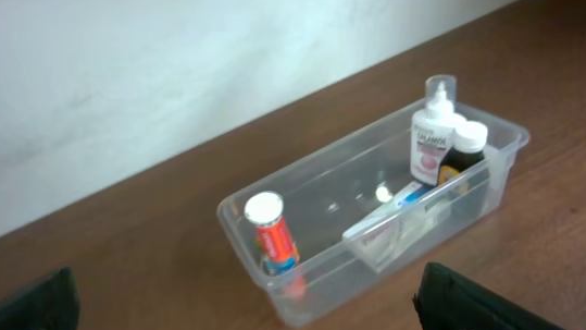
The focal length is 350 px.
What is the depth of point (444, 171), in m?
0.400
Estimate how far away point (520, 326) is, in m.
0.062
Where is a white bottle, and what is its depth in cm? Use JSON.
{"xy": [435, 120], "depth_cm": 40.9}
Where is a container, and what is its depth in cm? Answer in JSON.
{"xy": [328, 185], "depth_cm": 44.4}
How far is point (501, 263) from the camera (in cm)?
35.9
